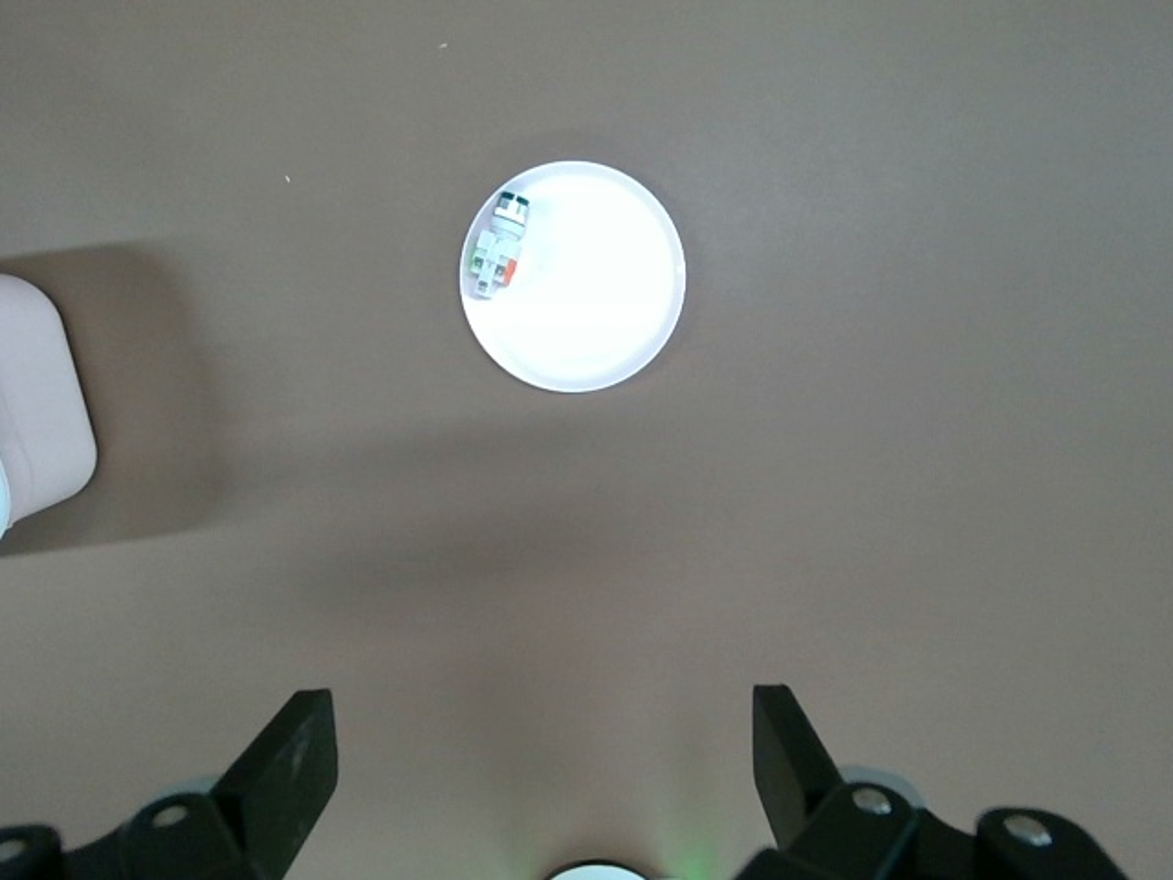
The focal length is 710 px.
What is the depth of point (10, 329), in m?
0.54
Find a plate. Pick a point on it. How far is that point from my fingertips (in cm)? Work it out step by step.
Where the fingertips would meet: at (544, 701), depth ≈ 16.4 cm
Plate: at (589, 310), depth ≈ 59.6 cm
Forward = object depth - fingertip depth = 59.6 - 16.4 = 43.2 cm
Right of the fingertips ≈ 1.0 cm
Down from the fingertips ≈ -17.1 cm
Total distance = √(forward² + right² + down²) = √(43.2² + 1.0² + (-17.1)²) = 46.5 cm
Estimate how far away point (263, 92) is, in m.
0.57
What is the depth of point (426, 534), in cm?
63.7
